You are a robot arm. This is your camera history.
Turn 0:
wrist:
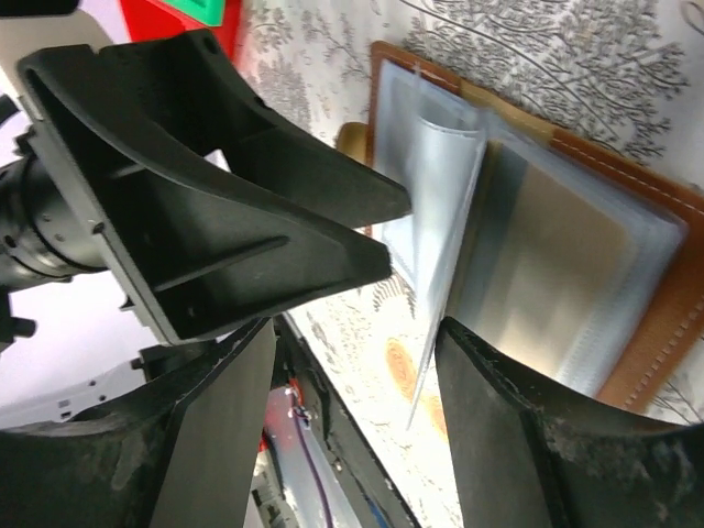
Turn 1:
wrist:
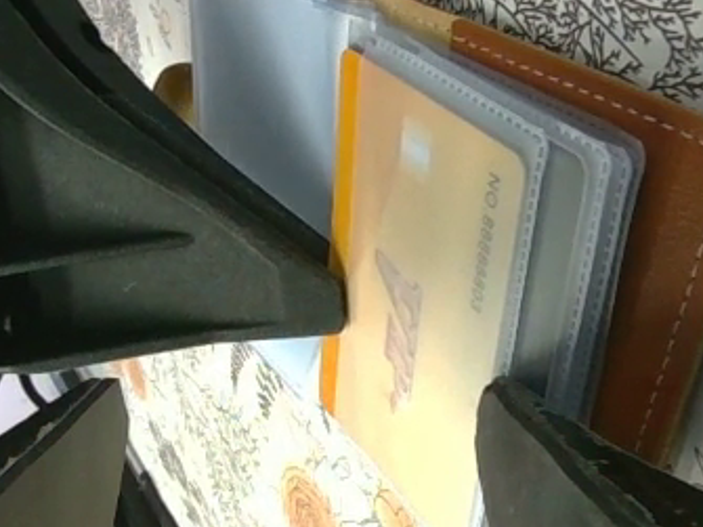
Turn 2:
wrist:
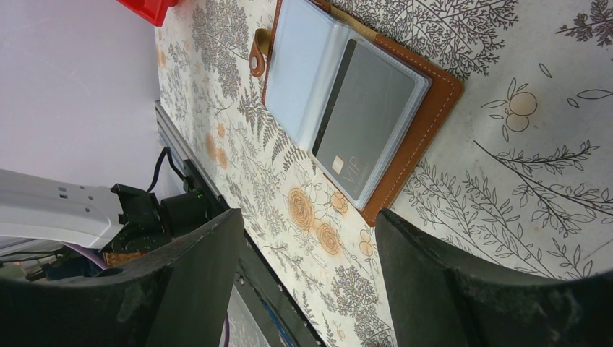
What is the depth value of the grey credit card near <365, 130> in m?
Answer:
0.184
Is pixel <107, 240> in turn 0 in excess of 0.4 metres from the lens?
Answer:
Nope
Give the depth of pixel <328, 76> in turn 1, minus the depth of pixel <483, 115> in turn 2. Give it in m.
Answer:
0.038
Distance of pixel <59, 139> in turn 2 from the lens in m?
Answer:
0.588
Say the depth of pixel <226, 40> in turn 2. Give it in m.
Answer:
0.326
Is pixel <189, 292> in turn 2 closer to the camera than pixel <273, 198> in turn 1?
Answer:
Yep
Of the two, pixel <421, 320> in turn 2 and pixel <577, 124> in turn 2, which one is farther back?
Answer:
pixel <577, 124> in turn 2
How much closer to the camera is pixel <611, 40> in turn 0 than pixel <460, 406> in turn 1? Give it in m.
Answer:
0.051
